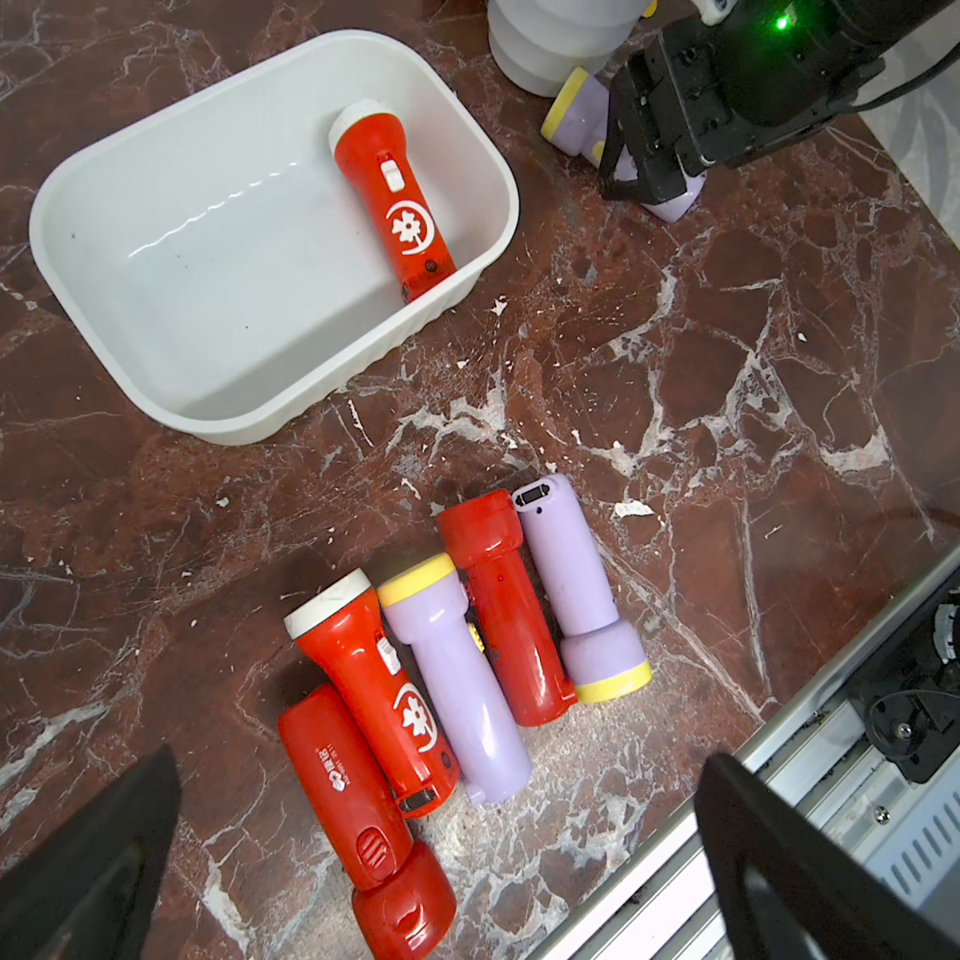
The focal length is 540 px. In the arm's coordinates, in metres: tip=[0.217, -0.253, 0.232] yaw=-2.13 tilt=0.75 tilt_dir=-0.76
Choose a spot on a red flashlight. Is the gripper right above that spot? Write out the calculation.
Red flashlight: at (483, 534)
Going straight down, the gripper lands at: (365, 686)
Gap right in the picture ≈ 0.062 m
Gap up in the picture ≈ 0.073 m
Picture right, in the arm's axes = (cos(yaw), sin(yaw)) = (cos(-2.13), sin(-2.13)) = (-0.531, -0.848)
Picture up, in the arm's axes = (-sin(yaw), cos(yaw)) = (0.848, -0.531)
Move = gap right × picture right + gap up × picture up = 0.062 × (-0.531, -0.848) + 0.073 × (0.848, -0.531) = (0.029, -0.091) m
Goal = tip + move = (0.217, -0.253) + (0.029, -0.091) = (0.246, -0.344) m
Length of the move = √(0.029² + (-0.091)²) = 0.096 m
Lined up (within 0.02 m)? 0.096 ≥ 0.02, so no
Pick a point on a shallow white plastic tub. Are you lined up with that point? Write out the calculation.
Shallow white plastic tub: at (206, 245)
Going straight down, the gripper lands at: (365, 686)
Gap right in the picture ≈ -0.107 m
Gap up in the picture ≈ 0.248 m
Picture right, in the arm's axes = (cos(yaw), sin(yaw)) = (cos(-2.13), sin(-2.13)) = (-0.531, -0.848)
Picture up, in the arm's axes = (-sin(yaw), cos(yaw)) = (0.848, -0.531)
Move = gap right × picture right + gap up × picture up = -0.107 × (-0.531, -0.848) + 0.248 × (0.848, -0.531) = (0.267, -0.041) m
Goal = tip + move = (0.217, -0.253) + (0.267, -0.041) = (0.484, -0.294) m
Length of the move = √(0.267² + (-0.041)²) = 0.270 m
Lined up (within 0.02 m)? 0.270 ≥ 0.02, so no
